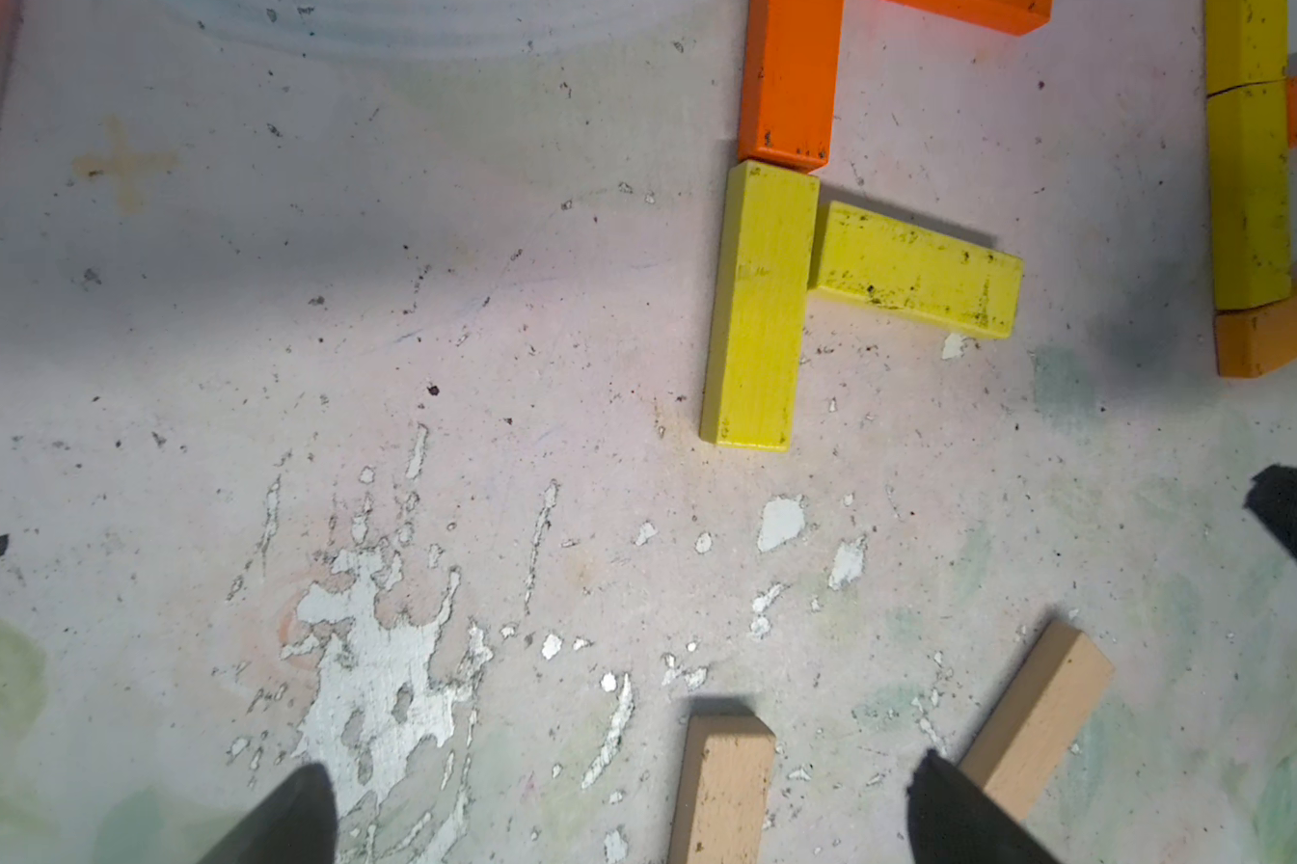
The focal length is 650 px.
(1) Please check if the yellow block located at column 767, row 245's width goes beyond 2 centimetres.
Solution: yes
(2) For this image, determine the depth of the yellow block located at column 767, row 245. A rough figure will do. Say it as you would aloud.
Solution: twenty-two centimetres
